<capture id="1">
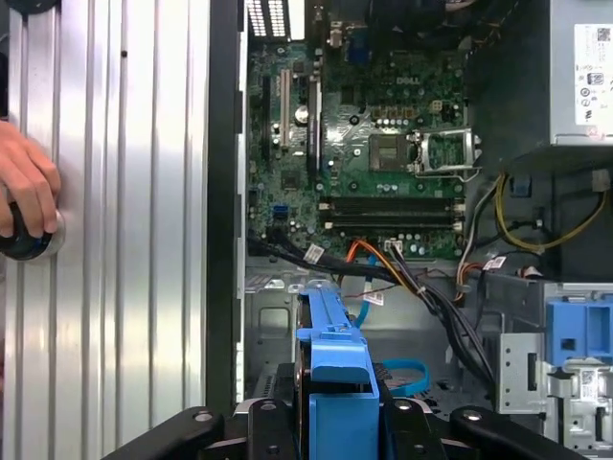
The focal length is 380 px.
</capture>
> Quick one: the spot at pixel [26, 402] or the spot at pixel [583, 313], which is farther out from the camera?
spot at pixel [26, 402]
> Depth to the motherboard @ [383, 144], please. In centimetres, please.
43.2
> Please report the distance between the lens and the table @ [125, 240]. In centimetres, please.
45.7
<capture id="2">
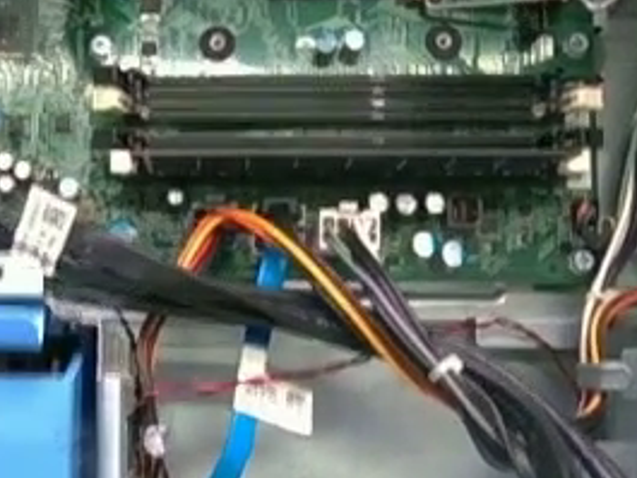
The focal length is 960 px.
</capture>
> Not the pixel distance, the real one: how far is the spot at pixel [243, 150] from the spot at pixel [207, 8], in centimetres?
6.5
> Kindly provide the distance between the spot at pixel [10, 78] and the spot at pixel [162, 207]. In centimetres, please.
6.9
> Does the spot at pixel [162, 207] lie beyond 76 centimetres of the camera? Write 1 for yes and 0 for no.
0
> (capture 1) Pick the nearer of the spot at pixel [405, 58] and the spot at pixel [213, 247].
spot at pixel [213, 247]
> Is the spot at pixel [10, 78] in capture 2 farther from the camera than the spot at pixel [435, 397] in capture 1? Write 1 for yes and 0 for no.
0
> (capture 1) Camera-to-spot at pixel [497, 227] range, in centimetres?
40.5
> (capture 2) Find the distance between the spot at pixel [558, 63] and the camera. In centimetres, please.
33.8
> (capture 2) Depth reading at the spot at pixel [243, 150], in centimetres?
29.2
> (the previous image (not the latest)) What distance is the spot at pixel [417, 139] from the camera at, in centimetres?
43.0
